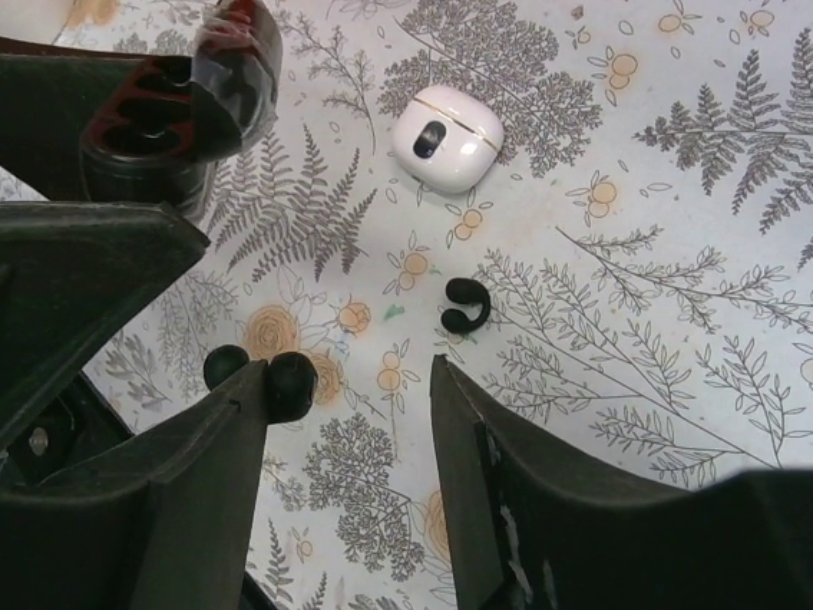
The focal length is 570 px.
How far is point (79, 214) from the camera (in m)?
0.10
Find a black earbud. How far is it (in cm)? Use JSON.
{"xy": [463, 292], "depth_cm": 26.7}
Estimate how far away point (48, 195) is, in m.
0.18
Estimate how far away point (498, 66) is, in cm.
28.4
